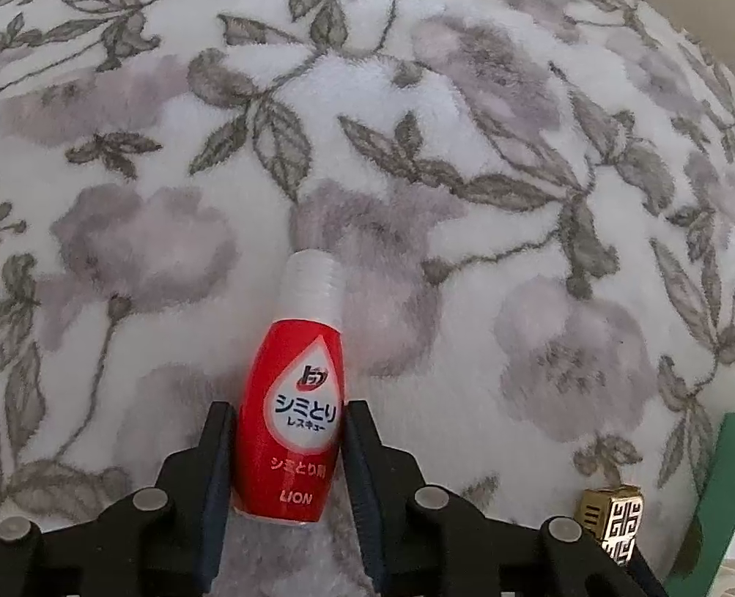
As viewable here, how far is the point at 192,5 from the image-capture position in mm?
162

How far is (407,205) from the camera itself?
153 mm

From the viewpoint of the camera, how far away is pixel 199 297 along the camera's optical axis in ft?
0.44

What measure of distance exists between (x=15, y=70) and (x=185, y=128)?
0.10 metres

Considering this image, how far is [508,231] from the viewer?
157 mm

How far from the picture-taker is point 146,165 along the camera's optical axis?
0.14 metres

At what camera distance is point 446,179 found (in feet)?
0.52

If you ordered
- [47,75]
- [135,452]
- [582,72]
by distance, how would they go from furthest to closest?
[582,72], [47,75], [135,452]

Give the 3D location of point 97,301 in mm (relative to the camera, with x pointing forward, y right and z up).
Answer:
(126, -86, -1)

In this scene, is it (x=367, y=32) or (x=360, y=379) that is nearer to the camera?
(x=360, y=379)

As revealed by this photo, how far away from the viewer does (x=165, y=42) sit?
6.06 inches

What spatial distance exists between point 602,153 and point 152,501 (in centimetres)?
20.7

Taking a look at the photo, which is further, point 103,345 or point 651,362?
point 651,362

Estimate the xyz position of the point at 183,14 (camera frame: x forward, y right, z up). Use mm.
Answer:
(160, -76, 129)

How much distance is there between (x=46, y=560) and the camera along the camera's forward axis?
0.180 feet

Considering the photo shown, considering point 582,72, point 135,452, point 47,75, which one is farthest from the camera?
point 582,72

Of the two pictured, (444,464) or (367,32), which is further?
(367,32)

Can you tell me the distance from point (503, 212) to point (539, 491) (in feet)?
0.33

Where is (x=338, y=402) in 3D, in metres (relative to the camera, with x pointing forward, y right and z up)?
(0.116, -0.007, -0.027)

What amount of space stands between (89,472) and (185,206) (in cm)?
9.3

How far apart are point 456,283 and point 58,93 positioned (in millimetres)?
161

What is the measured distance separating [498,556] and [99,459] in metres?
0.12

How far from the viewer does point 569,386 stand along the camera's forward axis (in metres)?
0.15
